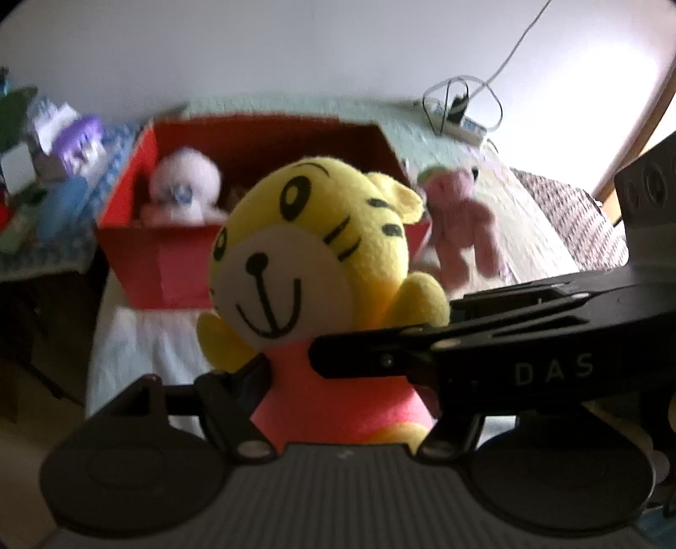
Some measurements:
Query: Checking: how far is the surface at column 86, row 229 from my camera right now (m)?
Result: 0.335 m
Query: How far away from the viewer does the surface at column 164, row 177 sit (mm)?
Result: 257 mm
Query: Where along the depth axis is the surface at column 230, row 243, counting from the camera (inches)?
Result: 5.5 in
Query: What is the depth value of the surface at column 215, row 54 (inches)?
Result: 19.7 in
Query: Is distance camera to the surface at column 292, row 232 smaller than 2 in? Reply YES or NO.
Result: NO
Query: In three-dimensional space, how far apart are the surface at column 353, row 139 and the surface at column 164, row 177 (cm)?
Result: 23.2 cm
